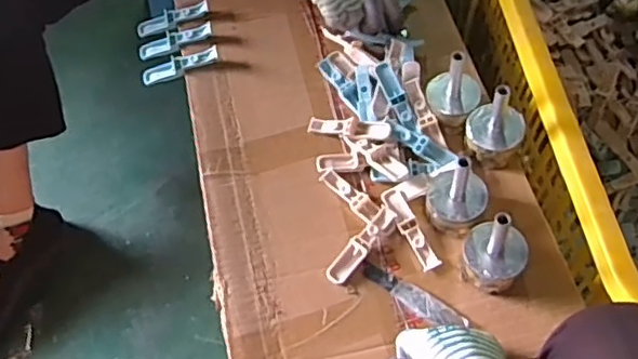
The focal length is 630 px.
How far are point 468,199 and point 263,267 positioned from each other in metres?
0.222

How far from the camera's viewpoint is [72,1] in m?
0.916

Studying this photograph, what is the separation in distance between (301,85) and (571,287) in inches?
15.02

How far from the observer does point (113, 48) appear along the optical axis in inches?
49.58

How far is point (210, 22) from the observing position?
2.662 feet

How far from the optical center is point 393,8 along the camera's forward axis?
76.8cm

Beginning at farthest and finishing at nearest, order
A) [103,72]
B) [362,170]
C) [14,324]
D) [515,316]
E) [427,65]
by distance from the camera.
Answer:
[103,72], [14,324], [427,65], [362,170], [515,316]

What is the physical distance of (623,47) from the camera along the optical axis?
0.977 m

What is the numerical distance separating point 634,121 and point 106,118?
2.898 ft

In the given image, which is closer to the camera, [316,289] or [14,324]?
[316,289]

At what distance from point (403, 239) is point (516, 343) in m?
0.151

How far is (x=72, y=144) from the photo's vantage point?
3.612 feet

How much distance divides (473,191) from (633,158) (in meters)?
0.426

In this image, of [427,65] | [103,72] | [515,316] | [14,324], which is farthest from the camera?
[103,72]

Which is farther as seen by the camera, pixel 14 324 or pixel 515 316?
pixel 14 324

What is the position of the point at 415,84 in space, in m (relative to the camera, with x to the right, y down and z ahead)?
(0.110, -0.108, 0.722)

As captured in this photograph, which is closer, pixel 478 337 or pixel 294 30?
pixel 478 337

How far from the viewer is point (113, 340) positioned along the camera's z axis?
94.0 cm

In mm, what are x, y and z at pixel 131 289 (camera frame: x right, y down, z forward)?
(-291, 170, 984)

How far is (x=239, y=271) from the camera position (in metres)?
0.652

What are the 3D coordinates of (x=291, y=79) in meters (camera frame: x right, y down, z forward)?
(-0.034, -0.123, 0.780)

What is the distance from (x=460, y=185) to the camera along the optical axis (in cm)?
62.2

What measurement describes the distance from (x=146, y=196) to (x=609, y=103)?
2.423 feet
